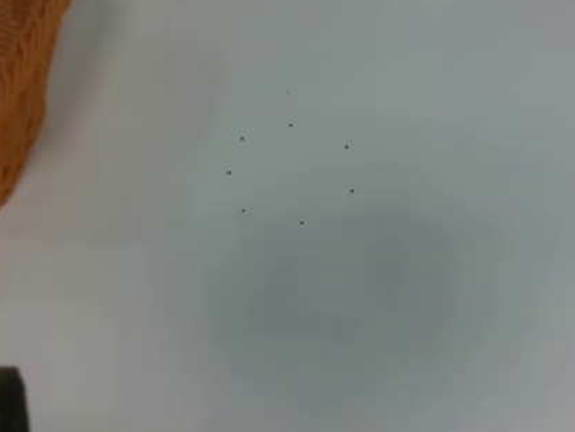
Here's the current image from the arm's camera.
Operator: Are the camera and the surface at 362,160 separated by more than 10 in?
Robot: yes
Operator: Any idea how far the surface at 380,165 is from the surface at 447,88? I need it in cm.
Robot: Estimated: 8.9 cm.
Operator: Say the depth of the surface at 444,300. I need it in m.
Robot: It's roughly 0.460 m from the lens.
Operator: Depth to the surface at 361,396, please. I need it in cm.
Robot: 42.4 cm, roughly.
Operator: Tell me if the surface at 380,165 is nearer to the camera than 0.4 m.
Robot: no
